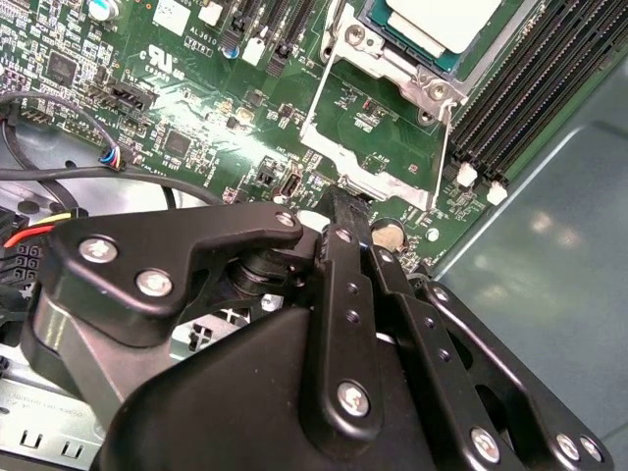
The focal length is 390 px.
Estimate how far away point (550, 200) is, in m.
0.184
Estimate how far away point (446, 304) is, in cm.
11.5
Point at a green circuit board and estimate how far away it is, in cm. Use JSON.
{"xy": [223, 122], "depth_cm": 18.9}
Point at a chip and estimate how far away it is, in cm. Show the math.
Pixel: (62, 68)
Endpoints: (55, 82), (66, 57)
Size in the image = √((66 − 55)² + (82 − 57)²) = 27 px
True size ≈ 1.3 cm
Distance = focal length × true size / size in the image = 390 × 1.3 / 27 = 18.8 cm
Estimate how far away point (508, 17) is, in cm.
16.7
